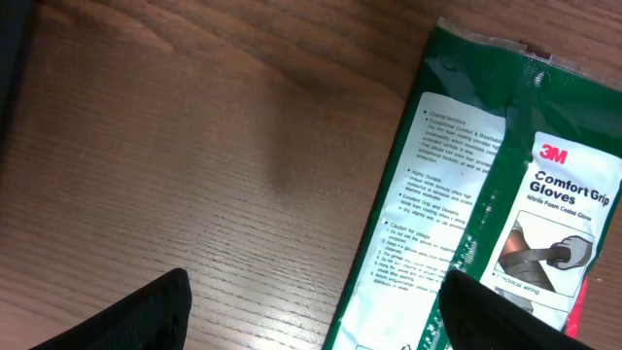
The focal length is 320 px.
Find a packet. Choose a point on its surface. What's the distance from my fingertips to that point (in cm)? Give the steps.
Where the fingertips would meet: at (310, 287), depth ≈ 9.5 cm
Packet: at (506, 142), depth ≈ 17.7 cm
Forward = object depth - fingertip depth = 17.7 - 9.5 = 8.2 cm
Right of the fingertips ≈ 11.0 cm
Down from the fingertips ≈ -5.2 cm
Straight-line distance = √(forward² + right² + down²) = √(8.2² + 11.0² + (-5.2)²) = 14.7 cm
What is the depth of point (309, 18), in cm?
18.7
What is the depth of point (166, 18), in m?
0.18
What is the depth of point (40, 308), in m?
0.20
